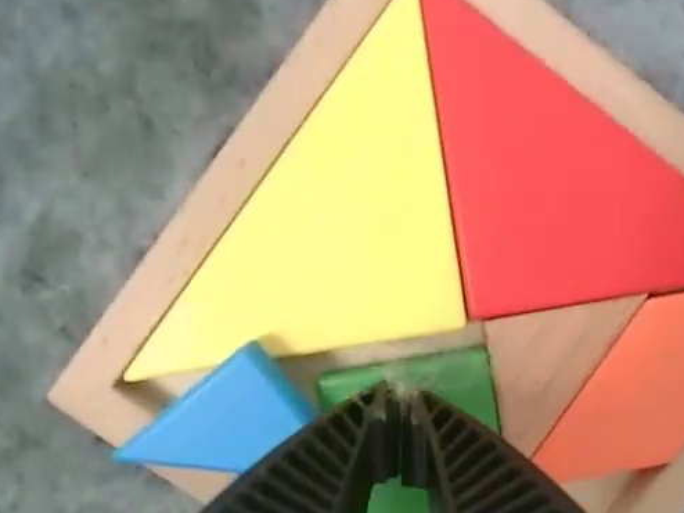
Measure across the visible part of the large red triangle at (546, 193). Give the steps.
Actual size ≈ 4.6 cm
Edges: (465, 296), (608, 116)
Size in the image = √((608 − 465)² + (296 − 116)²) = 230 px
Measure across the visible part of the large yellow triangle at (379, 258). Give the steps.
Actual size ≈ 4.9 cm
Edges: (266, 177), (464, 319)
Size in the image = √((464 − 266)² + (319 − 177)²) = 244 px
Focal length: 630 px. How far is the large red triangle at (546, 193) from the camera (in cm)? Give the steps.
Distance = focal length × actual size / size in the image = 630 × 4.6 / 230 = 12.6 cm
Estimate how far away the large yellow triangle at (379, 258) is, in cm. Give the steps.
Distance = focal length × actual size / size in the image = 630 × 4.9 / 244 = 12.7 cm
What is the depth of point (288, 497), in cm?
9.2
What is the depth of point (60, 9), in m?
0.132
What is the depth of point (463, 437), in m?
0.107
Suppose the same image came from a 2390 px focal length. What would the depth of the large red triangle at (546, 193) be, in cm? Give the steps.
Distance = focal length × actual size / size in the image = 2390 × 4.6 / 230 = 47.8 cm
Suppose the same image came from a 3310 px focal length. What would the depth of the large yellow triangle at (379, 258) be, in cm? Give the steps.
Distance = focal length × actual size / size in the image = 3310 × 4.9 / 244 = 66.5 cm
